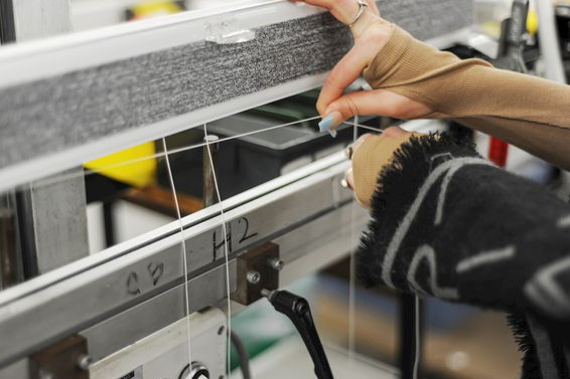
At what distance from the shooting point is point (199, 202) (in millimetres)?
813

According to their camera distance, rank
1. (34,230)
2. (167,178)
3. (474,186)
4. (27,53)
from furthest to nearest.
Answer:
(167,178), (34,230), (474,186), (27,53)

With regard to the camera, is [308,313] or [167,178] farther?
[167,178]

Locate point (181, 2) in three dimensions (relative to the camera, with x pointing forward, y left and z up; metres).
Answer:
(1.78, 0.26, 0.47)

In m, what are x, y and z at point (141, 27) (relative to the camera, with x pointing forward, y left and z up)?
(0.53, 0.11, 0.12)

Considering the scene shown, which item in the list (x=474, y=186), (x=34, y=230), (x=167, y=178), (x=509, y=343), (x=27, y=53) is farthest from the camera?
(x=509, y=343)

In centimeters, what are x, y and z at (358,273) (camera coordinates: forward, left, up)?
(68, -7, -8)

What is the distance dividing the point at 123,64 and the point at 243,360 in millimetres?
465

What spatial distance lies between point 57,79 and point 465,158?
0.32 m

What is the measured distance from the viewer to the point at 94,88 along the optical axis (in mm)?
493

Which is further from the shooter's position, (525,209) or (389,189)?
(389,189)

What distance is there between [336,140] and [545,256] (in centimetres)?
54

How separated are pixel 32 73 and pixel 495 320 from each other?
1.51m

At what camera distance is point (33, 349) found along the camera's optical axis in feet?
1.82

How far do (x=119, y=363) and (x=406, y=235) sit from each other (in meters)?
0.27

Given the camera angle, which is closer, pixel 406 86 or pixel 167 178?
pixel 406 86

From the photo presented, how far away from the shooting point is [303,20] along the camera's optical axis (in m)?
0.67

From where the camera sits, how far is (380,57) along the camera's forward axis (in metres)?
0.69

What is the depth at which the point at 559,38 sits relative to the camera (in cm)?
115

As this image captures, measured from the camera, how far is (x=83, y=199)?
2.29ft

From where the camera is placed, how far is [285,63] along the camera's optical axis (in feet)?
2.19

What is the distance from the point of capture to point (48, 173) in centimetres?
49

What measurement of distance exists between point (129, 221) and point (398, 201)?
30.6 inches
